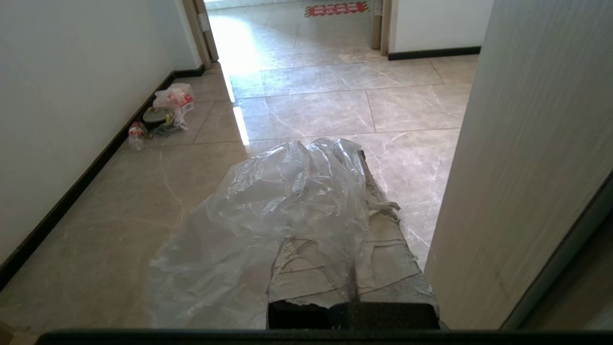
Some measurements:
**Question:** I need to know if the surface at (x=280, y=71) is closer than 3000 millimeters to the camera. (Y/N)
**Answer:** Y.

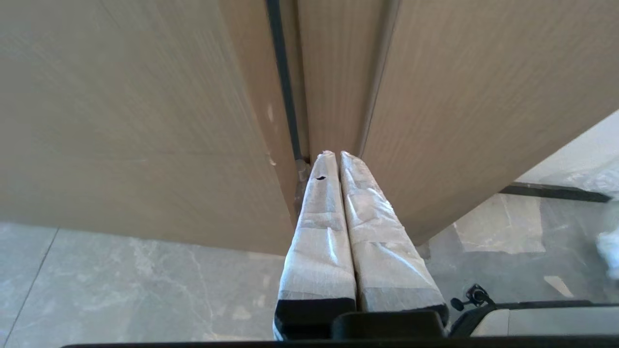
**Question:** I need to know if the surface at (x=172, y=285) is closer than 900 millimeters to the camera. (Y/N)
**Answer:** Y.

